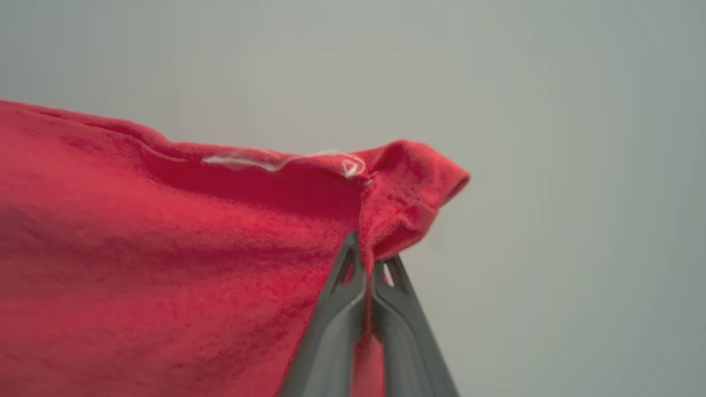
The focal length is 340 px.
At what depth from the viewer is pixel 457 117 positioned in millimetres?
344

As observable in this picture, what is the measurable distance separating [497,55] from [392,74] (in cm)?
10.5

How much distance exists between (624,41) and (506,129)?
14.2cm

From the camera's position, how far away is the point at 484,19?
1.105 feet

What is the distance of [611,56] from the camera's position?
0.329m

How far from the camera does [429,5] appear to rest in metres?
0.344

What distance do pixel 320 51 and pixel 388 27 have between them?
0.237ft

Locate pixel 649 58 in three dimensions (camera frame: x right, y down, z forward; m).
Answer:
(0.293, -0.139, 0.326)

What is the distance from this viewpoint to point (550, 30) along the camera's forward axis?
0.331 meters

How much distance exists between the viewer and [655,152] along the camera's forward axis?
1.072 feet

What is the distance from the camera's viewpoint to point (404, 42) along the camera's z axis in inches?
13.47

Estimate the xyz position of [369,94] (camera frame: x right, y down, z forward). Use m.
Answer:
(0.017, -0.104, 0.345)

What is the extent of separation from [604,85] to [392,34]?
21.7 cm

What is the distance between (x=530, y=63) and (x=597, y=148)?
0.354ft

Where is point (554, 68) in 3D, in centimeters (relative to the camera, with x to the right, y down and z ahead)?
(19.8, -12.9, 33.2)

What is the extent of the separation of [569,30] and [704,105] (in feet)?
0.518

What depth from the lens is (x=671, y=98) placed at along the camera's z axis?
32.5 cm

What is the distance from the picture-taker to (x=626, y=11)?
0.327 meters
